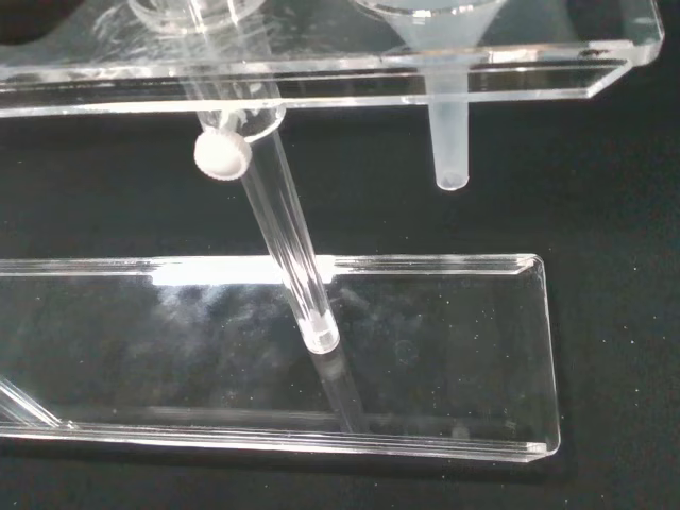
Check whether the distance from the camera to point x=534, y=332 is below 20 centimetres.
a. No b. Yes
a

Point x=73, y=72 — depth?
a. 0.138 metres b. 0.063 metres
a

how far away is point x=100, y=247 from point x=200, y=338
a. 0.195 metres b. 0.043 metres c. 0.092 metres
c

